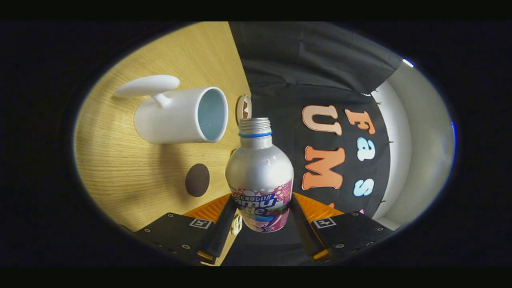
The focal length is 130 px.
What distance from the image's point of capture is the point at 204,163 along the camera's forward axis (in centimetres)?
30.4

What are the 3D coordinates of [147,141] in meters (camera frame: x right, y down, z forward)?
(-0.156, -0.012, 0.132)

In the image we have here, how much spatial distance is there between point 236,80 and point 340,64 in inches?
28.88

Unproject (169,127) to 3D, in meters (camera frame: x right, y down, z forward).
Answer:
(-0.090, -0.025, 0.107)

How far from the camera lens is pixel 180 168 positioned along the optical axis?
0.216m

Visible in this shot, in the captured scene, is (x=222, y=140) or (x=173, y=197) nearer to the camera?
(x=173, y=197)

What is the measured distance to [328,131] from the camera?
2.689ft

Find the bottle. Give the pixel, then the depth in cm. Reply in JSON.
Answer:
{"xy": [259, 176], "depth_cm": 10.1}

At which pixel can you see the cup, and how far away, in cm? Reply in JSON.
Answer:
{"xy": [182, 115], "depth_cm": 10.0}

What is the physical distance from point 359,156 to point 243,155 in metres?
0.988

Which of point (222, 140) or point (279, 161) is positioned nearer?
point (279, 161)

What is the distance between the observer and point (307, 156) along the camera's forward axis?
0.816 metres

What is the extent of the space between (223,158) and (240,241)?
0.847 meters

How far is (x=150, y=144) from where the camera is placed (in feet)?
0.465

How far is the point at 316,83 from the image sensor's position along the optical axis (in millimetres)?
791

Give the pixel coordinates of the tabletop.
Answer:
(132, 176)

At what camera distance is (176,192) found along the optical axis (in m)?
0.196

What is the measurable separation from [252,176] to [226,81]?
40.5 cm

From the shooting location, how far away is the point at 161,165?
16.7 centimetres
